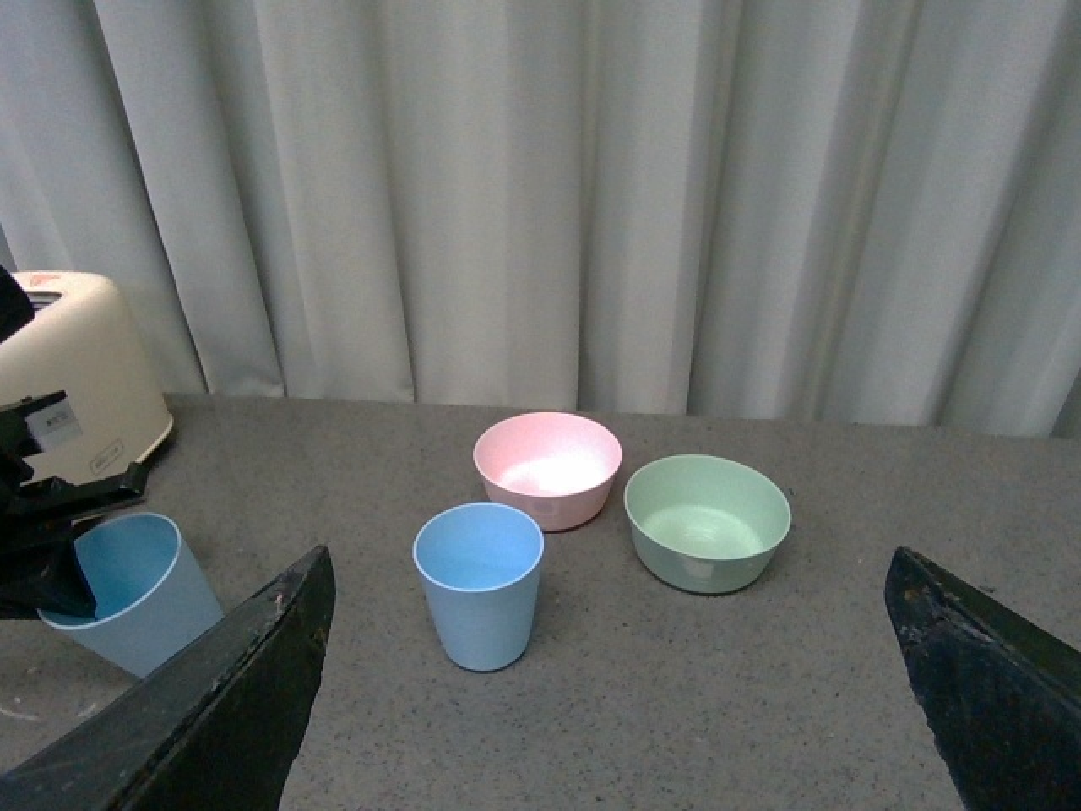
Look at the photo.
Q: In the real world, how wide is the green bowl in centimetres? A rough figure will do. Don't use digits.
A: twelve centimetres
